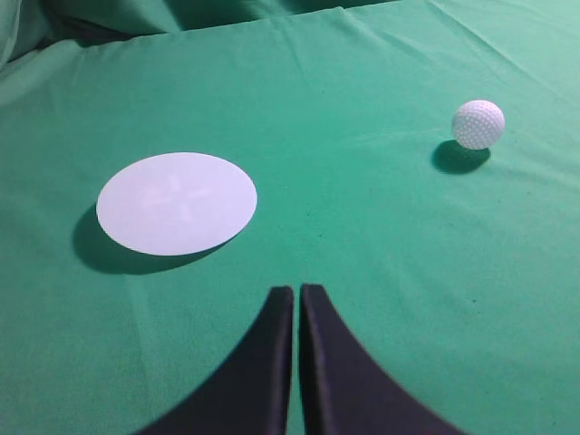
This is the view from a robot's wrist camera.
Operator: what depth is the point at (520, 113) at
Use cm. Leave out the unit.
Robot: 38.6
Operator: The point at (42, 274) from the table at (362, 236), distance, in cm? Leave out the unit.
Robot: 20.4
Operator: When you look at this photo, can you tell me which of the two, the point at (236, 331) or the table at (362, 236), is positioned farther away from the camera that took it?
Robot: table at (362, 236)
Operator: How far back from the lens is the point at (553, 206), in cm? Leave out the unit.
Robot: 30.0
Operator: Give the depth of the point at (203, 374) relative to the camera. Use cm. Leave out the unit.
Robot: 22.5
